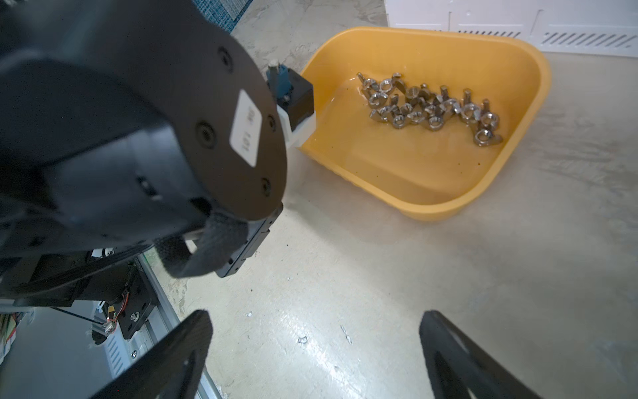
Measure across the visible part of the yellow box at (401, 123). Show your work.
Physical size ≈ 16.8 cm
Endpoints: (363, 188), (454, 33)
Size in pixels = sqrt((454 - 363)^2 + (188 - 33)^2) = 180 px
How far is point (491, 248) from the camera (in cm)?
19.8
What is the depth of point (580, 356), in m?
0.15
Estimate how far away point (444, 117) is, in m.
0.25
